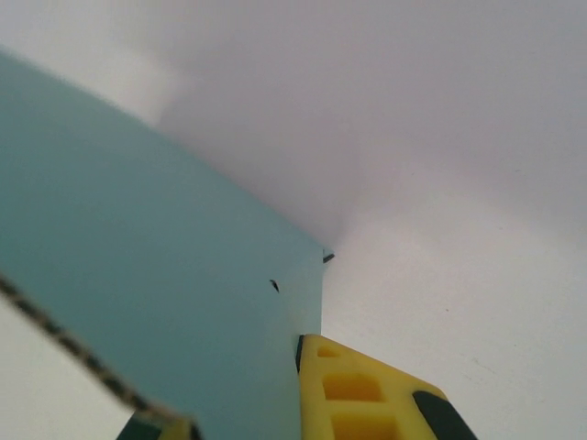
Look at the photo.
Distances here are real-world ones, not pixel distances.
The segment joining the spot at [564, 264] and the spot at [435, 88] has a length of 122 mm.
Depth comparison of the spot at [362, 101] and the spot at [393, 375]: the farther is the spot at [362, 101].
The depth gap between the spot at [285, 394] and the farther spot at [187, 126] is 171 mm.
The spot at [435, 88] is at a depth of 209 mm.
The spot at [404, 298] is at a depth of 208 mm.
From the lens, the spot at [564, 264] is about 194 mm away.
